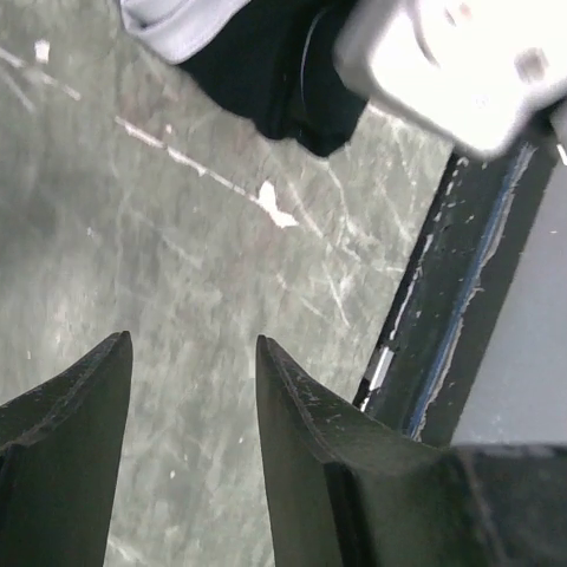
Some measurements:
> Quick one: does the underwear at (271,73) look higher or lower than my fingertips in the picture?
Higher.
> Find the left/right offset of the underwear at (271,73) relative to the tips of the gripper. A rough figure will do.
Right 3 cm.
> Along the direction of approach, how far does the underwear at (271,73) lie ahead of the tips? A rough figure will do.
Around 14 cm.
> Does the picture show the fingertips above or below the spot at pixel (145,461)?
Above.
